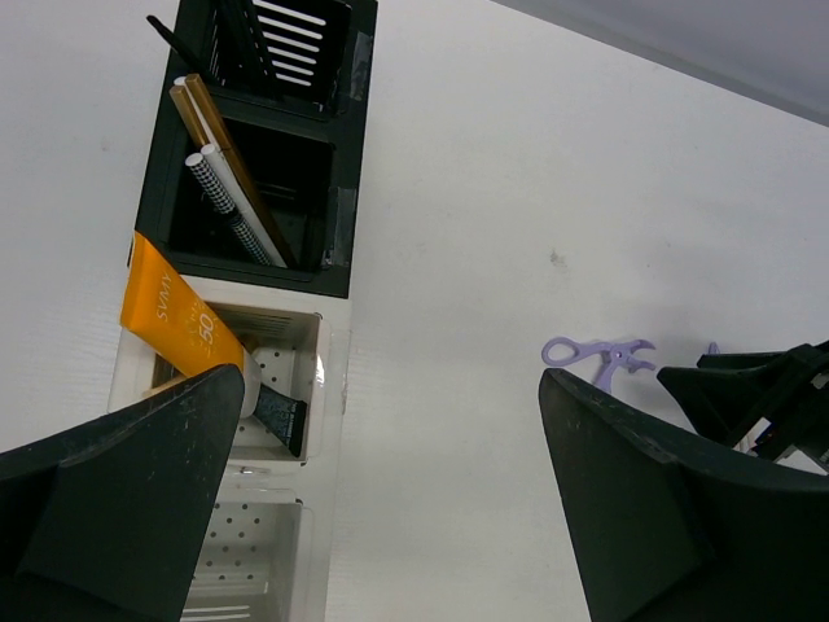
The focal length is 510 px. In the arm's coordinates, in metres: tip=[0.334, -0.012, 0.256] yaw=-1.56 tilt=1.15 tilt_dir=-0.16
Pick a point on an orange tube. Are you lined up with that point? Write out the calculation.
Orange tube: at (175, 318)
Spot straight below the gripper: (323, 402)
Error right in the image: about -0.069 m
Error up in the image: about 0.031 m
Image right, in the arm's axes = (cos(yaw), sin(yaw)) = (cos(-1.56), sin(-1.56)) = (0.011, -1.000)
Image up, in the arm's axes = (-sin(yaw), cos(yaw)) = (1.000, 0.011)
Move = error right * image right + error up * image up = -0.069 * (0.011, -1.000) + 0.031 * (1.000, 0.011) = (0.030, 0.069) m
Goal = tip + move = (0.334, -0.012) + (0.030, 0.069) = (0.364, 0.057) m
Distance to move = sqrt(0.030^2 + 0.069^2) = 0.075 m
Lined up (within 0.02 m)? 0.075 >= 0.02, so no
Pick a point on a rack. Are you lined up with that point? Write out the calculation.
Rack: at (334, 390)
Spot straight below the gripper: (323, 402)
Error right in the image: about 0.005 m
Error up in the image: about 0.006 m
Image right, in the arm's axes = (cos(yaw), sin(yaw)) = (cos(-1.56), sin(-1.56)) = (0.011, -1.000)
Image up, in the arm's axes = (-sin(yaw), cos(yaw)) = (1.000, 0.011)
Move = error right * image right + error up * image up = 0.005 * (0.011, -1.000) + 0.006 * (1.000, 0.011) = (0.006, -0.005) m
Goal = tip + move = (0.334, -0.012) + (0.006, -0.005) = (0.340, -0.017) m
Distance to move = sqrt(0.006^2 + (-0.005)^2) = 0.008 m
Lined up (within 0.02 m)? 0.008 < 0.02, so yes
